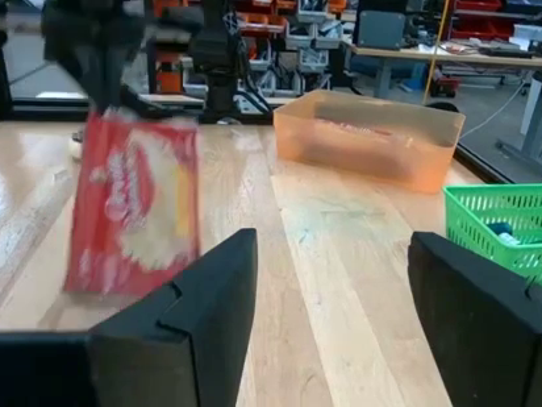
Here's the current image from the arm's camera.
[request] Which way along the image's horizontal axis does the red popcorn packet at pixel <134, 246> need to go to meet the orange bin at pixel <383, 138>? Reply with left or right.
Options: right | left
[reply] right
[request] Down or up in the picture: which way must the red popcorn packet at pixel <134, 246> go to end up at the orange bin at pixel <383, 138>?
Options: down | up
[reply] up
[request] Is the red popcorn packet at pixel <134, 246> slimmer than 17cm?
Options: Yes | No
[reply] Yes
